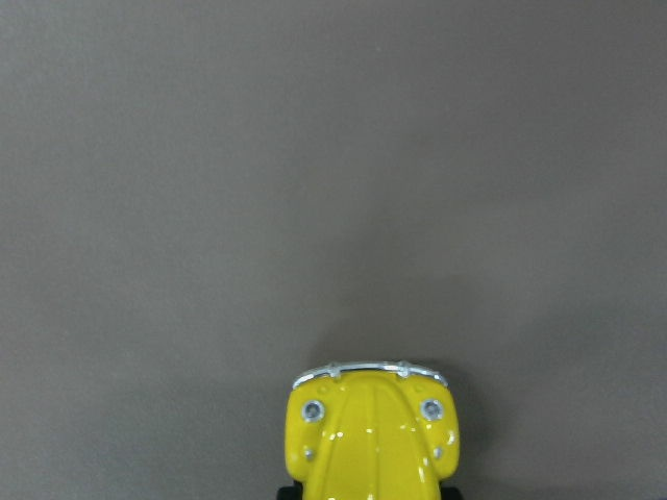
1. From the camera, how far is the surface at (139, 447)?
6.3 in
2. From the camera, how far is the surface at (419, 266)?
5.9 in
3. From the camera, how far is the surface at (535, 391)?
6.4 in
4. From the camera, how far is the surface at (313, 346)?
6.1 in
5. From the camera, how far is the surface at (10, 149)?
5.5 in
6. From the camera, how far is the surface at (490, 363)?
6.3 in
